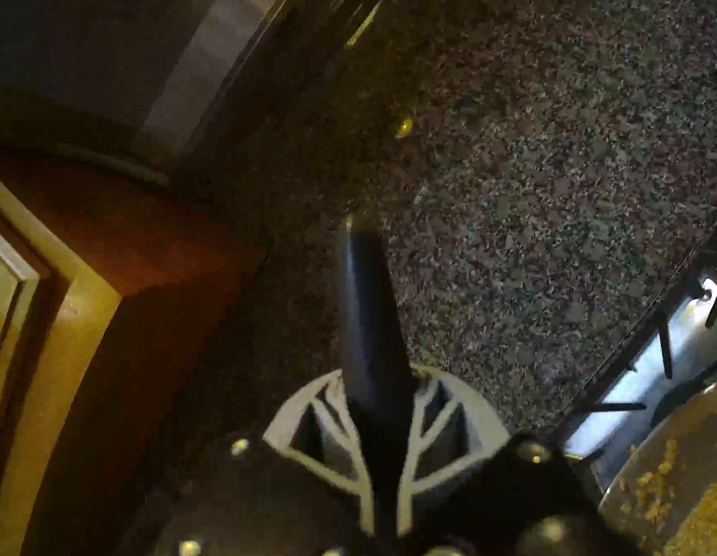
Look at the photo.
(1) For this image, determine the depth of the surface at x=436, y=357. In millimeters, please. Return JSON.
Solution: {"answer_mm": 552}
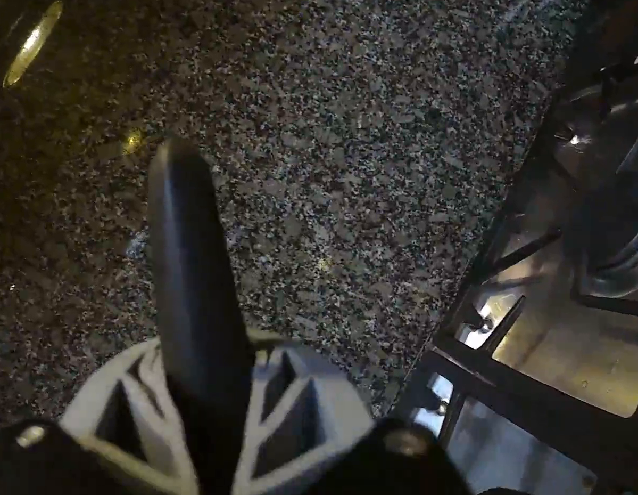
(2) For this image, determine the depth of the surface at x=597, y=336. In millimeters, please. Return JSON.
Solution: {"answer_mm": 360}
